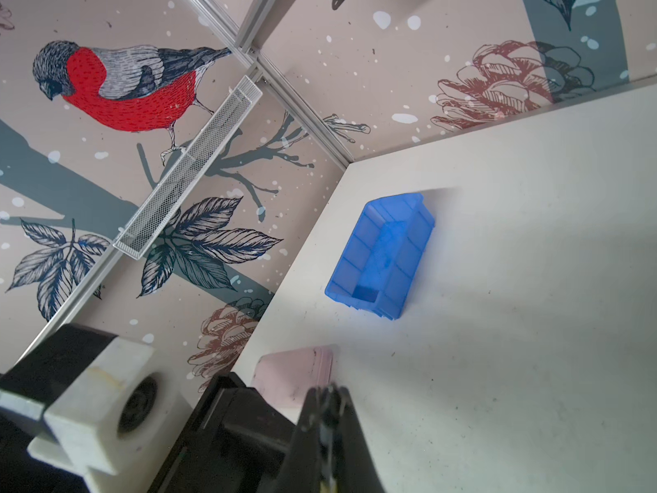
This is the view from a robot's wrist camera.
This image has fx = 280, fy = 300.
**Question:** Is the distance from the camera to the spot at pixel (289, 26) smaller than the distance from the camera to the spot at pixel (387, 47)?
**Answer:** no

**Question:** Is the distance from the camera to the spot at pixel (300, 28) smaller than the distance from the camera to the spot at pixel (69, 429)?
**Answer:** no

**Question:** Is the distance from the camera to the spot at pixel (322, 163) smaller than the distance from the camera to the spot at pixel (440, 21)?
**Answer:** no

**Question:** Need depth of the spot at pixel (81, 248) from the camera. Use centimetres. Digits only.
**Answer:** 59.6

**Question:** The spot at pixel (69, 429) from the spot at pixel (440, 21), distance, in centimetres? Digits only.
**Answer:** 60.7

